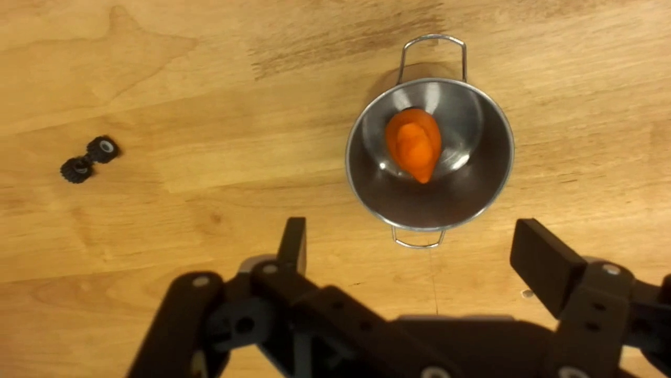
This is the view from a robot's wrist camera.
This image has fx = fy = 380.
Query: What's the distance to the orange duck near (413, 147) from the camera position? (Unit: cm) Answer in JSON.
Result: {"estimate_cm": 25.1}
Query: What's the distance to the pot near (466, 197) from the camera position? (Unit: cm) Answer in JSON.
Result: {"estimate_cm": 27.0}
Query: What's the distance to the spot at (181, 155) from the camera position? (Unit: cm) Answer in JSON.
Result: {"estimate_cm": 32.4}
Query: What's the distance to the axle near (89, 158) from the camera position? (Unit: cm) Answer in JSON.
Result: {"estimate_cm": 33.1}
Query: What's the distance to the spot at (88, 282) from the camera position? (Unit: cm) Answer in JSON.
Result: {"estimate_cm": 41.5}
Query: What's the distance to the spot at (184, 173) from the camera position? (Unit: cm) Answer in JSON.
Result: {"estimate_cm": 33.3}
